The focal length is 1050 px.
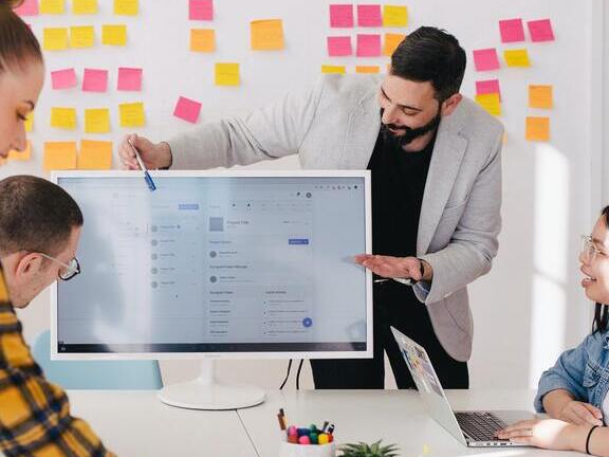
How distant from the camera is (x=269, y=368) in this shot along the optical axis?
3.37 meters

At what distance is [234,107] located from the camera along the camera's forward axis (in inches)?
129

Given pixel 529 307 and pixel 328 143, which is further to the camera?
pixel 529 307

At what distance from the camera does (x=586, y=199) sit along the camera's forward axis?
3439mm

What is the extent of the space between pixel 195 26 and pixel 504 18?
0.99 m

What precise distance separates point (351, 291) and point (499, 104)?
1.51 m

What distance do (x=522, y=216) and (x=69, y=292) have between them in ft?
6.02

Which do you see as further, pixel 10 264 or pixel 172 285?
pixel 172 285

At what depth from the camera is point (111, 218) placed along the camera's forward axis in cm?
203

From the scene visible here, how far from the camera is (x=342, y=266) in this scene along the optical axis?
2084 millimetres

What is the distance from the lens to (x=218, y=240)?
6.74ft

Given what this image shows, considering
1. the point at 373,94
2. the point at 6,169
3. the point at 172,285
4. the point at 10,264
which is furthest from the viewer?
the point at 6,169

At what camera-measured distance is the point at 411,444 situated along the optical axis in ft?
5.86

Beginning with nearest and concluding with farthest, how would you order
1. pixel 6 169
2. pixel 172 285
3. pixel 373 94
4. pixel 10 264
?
pixel 10 264 < pixel 172 285 < pixel 373 94 < pixel 6 169

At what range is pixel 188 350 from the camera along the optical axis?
2050 mm

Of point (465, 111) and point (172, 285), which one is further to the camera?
point (465, 111)

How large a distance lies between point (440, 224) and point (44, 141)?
4.67 ft

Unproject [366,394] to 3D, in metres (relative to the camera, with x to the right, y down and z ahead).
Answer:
(0.13, 0.35, 2.21)

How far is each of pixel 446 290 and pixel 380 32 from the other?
1.32 m

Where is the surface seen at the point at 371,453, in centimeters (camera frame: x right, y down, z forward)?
(9, 32, 148)

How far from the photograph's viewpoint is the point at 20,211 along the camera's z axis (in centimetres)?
166

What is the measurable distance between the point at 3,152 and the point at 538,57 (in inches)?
102

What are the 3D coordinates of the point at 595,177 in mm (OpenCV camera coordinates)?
(934, -165, 3423)
